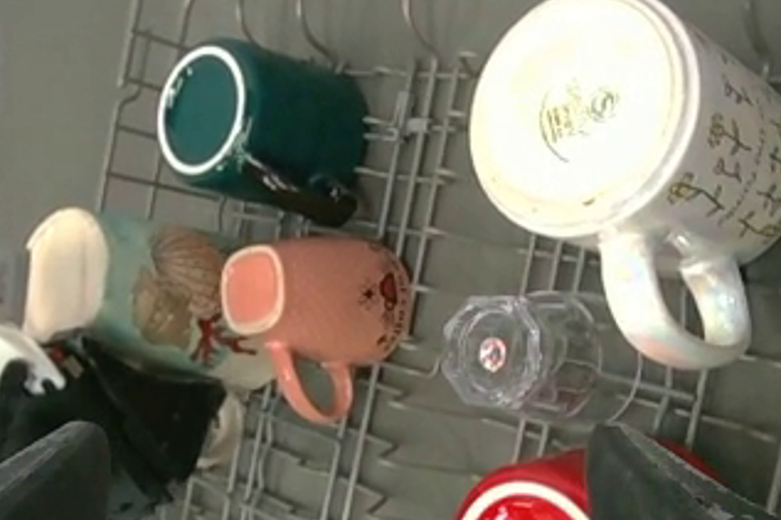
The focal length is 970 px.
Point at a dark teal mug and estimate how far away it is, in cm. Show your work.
Pixel: (257, 126)
Endpoints: (161, 97), (362, 155)
Span in the image = sqrt((362 - 161)**2 + (155 - 97)**2) = 209 px
Physical span ~ 11.9 cm
Distance = focal length * physical span / span in the image = 970 * 11.9 / 209 = 55.2 cm
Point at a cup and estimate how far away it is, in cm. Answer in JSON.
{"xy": [624, 139], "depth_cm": 31.0}
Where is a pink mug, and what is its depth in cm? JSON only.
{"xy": [323, 299], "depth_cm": 47.7}
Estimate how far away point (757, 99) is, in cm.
34.4
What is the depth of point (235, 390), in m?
0.56
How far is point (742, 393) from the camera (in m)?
0.40
